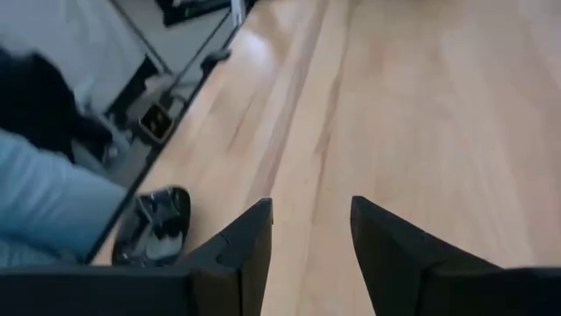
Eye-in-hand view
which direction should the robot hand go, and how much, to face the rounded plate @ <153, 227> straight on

12.5 centimetres to the left, 8.9 centimetres down

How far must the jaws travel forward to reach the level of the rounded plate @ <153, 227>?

11.8 centimetres

